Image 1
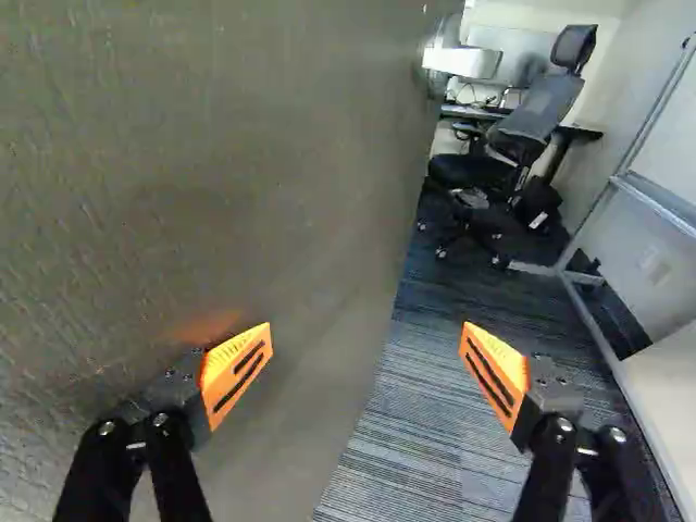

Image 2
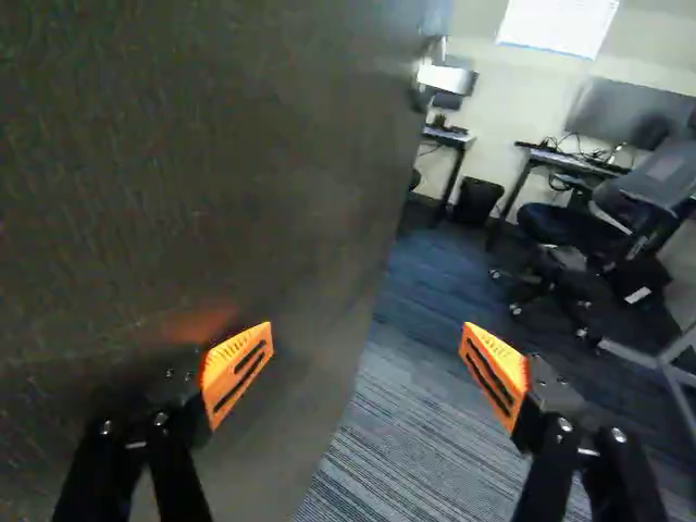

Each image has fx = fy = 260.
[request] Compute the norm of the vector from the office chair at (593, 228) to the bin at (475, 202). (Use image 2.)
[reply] 1.16 m
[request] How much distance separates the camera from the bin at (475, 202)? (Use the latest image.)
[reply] 2.41 m
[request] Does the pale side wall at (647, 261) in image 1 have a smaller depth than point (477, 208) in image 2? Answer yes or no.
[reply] yes
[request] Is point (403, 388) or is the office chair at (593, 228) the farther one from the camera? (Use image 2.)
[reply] the office chair at (593, 228)
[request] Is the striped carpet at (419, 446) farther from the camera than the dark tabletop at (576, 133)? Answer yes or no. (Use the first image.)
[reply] no
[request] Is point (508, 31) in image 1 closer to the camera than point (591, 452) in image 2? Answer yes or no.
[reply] no
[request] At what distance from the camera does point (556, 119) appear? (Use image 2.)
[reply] 2.03 m
